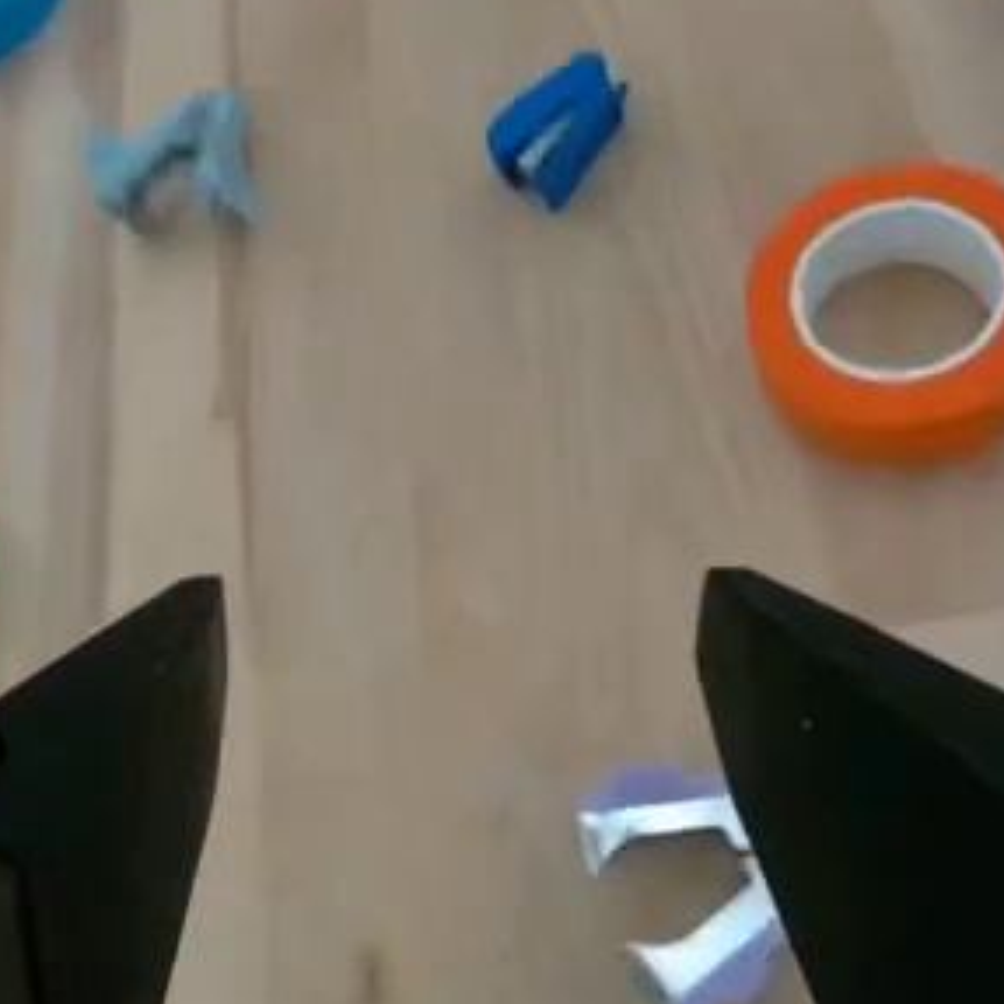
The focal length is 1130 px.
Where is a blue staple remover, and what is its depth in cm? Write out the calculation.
Location: (550, 131)
Endpoints: (515, 183), (602, 57)
Span in the image = sqrt((602 - 515)^2 + (183 - 57)^2) = 153 px
Actual span: about 4.1 cm
Distance from the camera = focal length * actual span / span in the image = 1130 * 4.1 / 153 = 30.3 cm
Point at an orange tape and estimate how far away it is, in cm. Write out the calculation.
Location: (925, 211)
Endpoints: (909, 166), (909, 463)
Span in the image = 463 - 166 = 297 px
Actual span: about 6.5 cm
Distance from the camera = focal length * actual span / span in the image = 1130 * 6.5 / 297 = 24.7 cm
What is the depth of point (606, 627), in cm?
26.1
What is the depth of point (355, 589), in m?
0.292
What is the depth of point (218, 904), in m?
0.275
